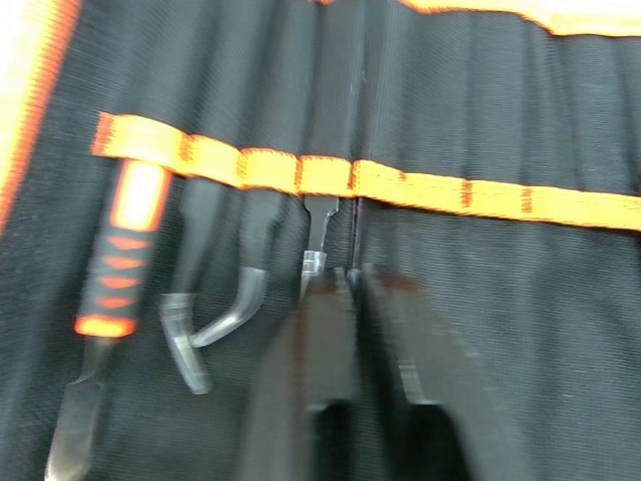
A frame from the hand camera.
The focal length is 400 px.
Input: For this image, is pixel x=478, y=292 less than 8 in away from the camera?
Output: Yes.
Input: For this image, is the thin black tweezers located at x=355, y=235 less than 9 in away from the camera?
Output: Yes.
Input: For this image, is pixel x=508, y=204 less than 7 in away from the camera?
Output: Yes.
Input: For this image, is pixel x=100, y=78 less than 3.1 in away from the camera?
Output: No.
